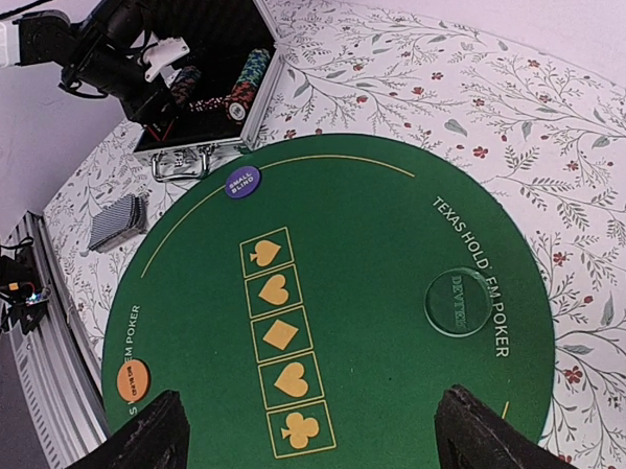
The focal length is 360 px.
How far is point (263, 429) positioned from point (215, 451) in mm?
55

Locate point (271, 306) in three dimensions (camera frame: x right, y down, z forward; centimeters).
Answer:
(-4.0, 6.9, 33.6)

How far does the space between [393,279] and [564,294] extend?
160 millimetres

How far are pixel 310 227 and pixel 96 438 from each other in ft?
1.168

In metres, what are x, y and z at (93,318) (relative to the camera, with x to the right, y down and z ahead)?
(-0.291, 0.113, 0.404)

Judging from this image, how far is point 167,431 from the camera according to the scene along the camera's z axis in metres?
0.080

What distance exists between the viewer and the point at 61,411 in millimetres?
347

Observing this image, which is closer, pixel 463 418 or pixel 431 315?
pixel 463 418

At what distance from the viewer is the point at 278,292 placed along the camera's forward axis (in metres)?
0.341

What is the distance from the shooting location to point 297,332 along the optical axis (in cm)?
31.6

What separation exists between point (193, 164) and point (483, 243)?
0.382 m

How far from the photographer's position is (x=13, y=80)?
0.462 m

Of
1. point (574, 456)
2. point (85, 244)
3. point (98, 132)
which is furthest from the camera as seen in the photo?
point (98, 132)

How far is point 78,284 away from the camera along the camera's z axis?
1.450 ft

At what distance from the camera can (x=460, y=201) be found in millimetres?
328

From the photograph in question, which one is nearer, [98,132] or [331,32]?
[331,32]

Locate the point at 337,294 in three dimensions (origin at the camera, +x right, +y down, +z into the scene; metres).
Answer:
(0.022, 0.054, 0.323)

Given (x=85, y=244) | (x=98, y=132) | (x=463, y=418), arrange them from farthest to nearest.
(x=98, y=132) > (x=85, y=244) > (x=463, y=418)

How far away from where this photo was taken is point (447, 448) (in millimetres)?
85

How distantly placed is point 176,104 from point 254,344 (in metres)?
0.372

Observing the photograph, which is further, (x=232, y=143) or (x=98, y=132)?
(x=98, y=132)

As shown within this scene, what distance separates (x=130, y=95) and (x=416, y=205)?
391 mm

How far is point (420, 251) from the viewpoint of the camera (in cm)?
31.7
